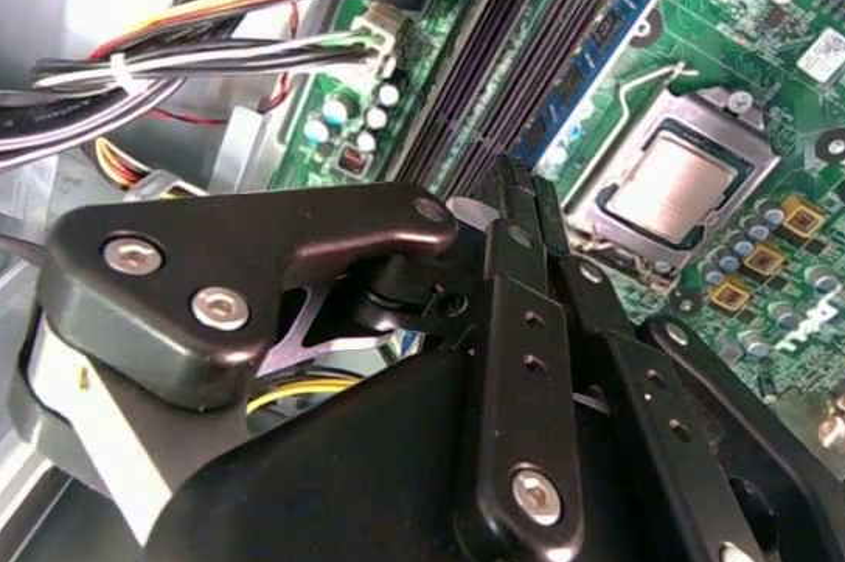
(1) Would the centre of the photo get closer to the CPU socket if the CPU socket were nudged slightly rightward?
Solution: no
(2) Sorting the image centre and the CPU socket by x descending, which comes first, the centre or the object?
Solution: the object
